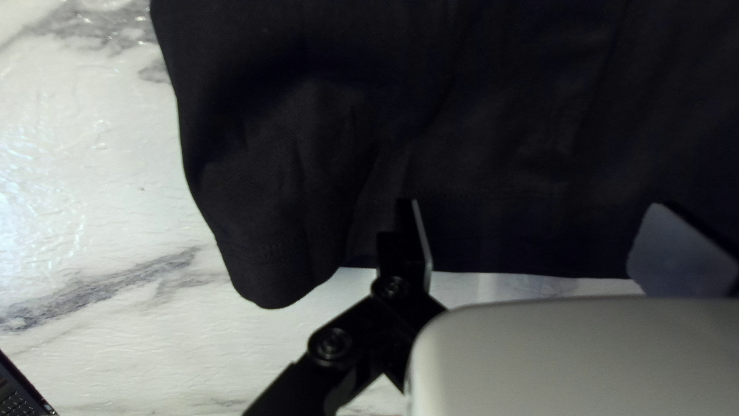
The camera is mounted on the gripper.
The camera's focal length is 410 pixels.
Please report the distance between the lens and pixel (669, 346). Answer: 2.8 in.
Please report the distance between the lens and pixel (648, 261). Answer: 5.6 in.
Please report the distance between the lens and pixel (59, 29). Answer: 5.6 in.
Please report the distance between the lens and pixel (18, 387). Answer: 10.3 in.
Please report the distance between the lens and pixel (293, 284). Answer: 6.1 in.
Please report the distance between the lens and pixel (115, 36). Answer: 5.7 in.
